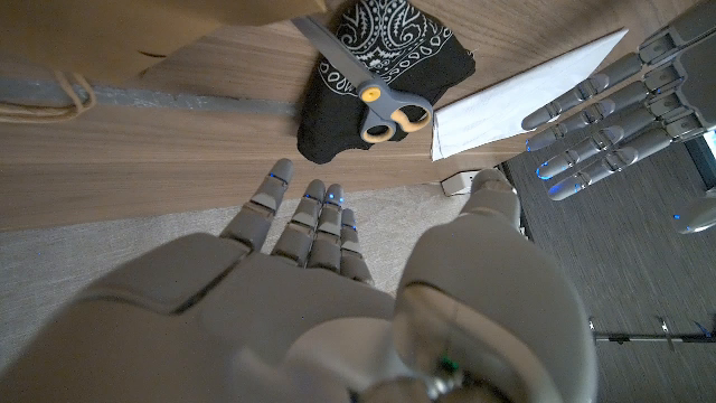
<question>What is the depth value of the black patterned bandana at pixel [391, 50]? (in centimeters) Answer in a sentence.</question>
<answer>The distance from the camera to the black patterned bandana at pixel [391, 50] is 17.8 centimeters.</answer>
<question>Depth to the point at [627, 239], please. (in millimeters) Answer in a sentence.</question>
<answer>The distance from the camera to the point at [627, 239] is 1390 millimeters.</answer>
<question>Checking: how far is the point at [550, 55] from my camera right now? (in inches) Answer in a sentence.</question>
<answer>The camera is separated from the point at [550, 55] by 11.1 inches.</answer>
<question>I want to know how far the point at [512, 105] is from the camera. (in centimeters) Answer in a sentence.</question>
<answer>The camera is separated from the point at [512, 105] by 36.3 centimeters.</answer>
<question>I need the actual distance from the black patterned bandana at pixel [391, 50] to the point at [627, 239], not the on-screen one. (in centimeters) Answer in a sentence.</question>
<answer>The black patterned bandana at pixel [391, 50] and the point at [627, 239] sit about 191.4 centimeters from each other.</answer>
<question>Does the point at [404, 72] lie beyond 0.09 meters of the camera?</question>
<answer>yes</answer>
